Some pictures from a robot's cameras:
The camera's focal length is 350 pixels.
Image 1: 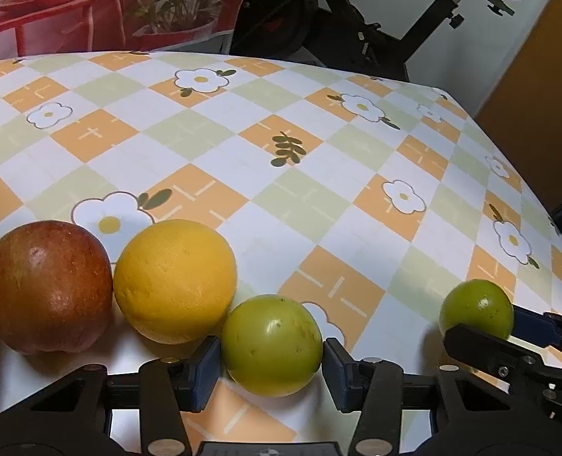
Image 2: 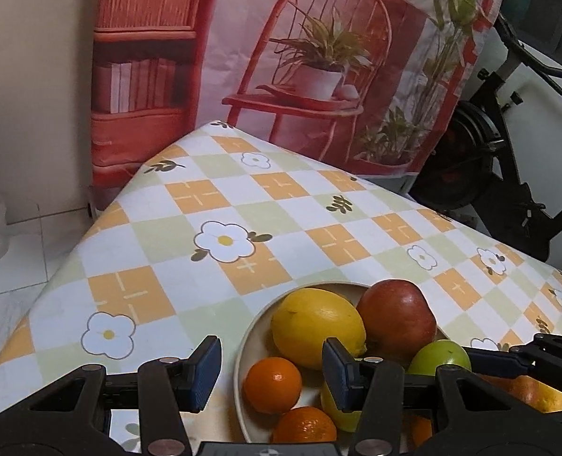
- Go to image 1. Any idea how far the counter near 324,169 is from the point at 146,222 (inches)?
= 5.8
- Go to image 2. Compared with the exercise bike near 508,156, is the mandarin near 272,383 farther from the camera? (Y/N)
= N
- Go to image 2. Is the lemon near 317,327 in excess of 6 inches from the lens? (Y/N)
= Y
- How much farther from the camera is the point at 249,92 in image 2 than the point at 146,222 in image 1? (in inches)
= 21.3
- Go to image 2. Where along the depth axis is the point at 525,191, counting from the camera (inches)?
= 40.1
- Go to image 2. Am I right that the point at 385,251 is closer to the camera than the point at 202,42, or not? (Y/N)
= Y
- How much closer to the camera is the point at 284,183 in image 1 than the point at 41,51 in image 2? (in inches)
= 14.7
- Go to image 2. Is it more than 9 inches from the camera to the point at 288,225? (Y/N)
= Y
